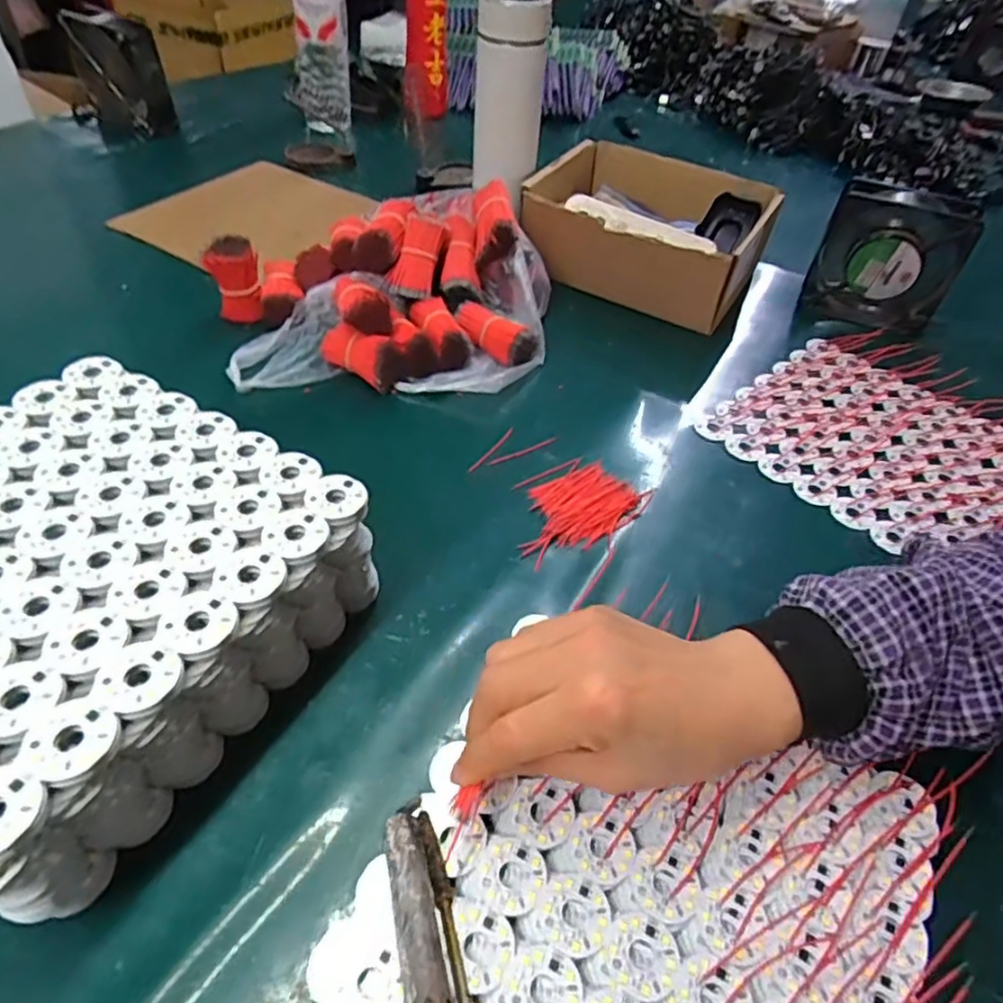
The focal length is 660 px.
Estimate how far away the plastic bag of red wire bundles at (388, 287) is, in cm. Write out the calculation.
Edge pixels: (257, 287), (550, 287)
True size ≈ 26.3 cm
Size in pixels = 550 − 257 = 293 px
Depth = focal length × true size ÷ size in pixels = 660 × 26.3 ÷ 293 = 59.2 cm
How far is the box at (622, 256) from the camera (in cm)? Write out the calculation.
Edge pixels: (523, 183), (756, 267)
True size ≈ 25.6 cm
Size in pixels = √((756 − 523)² + (267 − 183)²) = 248 px
Depth = focal length × true size ÷ size in pixels = 660 × 25.6 ÷ 248 = 68.1 cm
